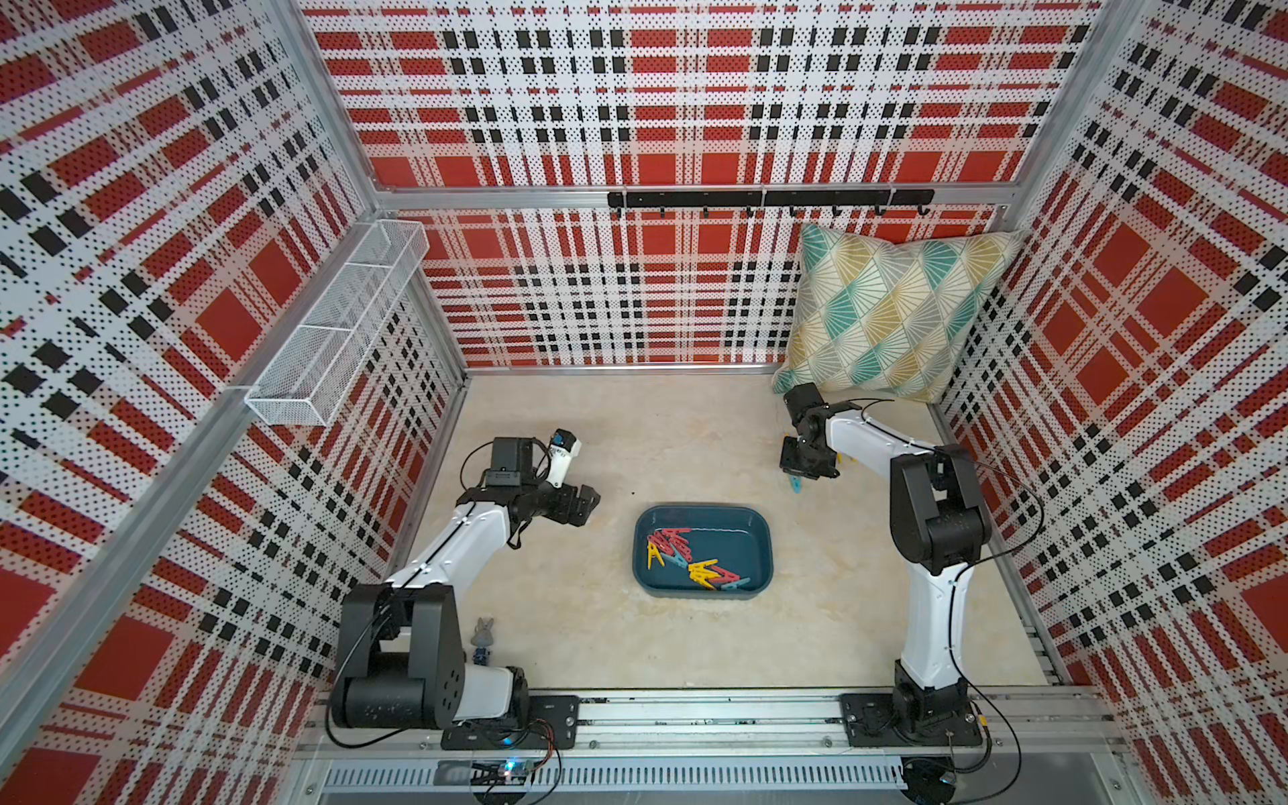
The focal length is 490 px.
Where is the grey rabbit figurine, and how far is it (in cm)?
(482, 637), 81.4 cm
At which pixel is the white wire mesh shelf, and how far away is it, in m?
(310, 376), 0.705 m
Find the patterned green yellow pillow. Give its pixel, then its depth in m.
(877, 318), 0.964 m
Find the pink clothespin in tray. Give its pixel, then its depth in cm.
(669, 540), 93.4 cm
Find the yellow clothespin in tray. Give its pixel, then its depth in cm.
(700, 572), 89.7 cm
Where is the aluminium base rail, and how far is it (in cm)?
(658, 750), 73.5 cm
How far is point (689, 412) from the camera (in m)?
1.154
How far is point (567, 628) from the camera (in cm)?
84.5
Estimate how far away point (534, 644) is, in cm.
83.2
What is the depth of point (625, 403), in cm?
117.6
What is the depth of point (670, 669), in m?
0.803
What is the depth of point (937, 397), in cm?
116.3
